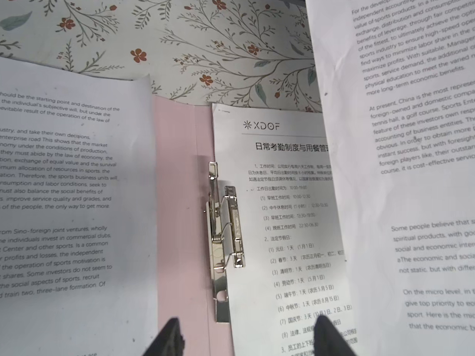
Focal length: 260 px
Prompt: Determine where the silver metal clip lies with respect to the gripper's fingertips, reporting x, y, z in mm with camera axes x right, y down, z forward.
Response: -23, 12, 137

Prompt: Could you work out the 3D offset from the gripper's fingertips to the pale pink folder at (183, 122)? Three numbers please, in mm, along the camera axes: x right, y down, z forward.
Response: -64, -109, 172

